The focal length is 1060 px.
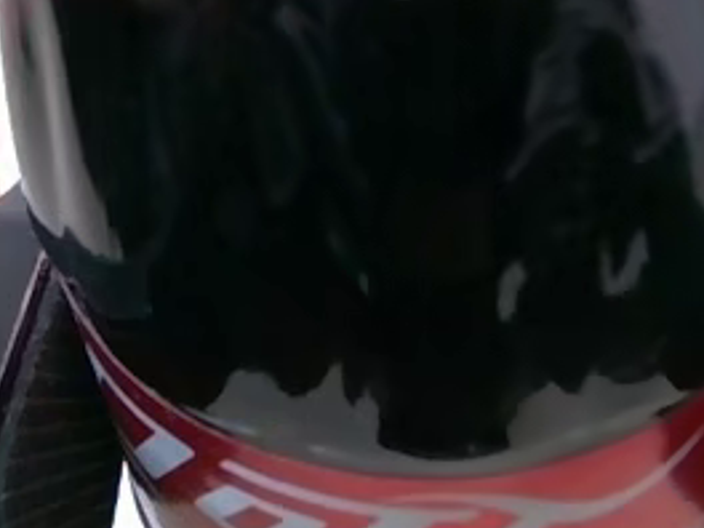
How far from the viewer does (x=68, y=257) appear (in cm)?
6.2

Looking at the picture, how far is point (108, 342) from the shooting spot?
0.209 ft

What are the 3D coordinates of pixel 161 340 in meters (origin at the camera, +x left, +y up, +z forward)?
(0.011, -0.004, 0.060)

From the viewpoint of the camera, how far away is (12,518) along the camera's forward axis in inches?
2.49

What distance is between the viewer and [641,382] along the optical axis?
0.197ft

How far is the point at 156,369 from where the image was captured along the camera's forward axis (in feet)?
0.20

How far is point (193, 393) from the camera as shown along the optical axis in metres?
0.06

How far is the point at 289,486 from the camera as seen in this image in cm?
6.3

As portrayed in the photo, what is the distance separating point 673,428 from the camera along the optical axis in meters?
0.06

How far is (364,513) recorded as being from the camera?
0.205 ft
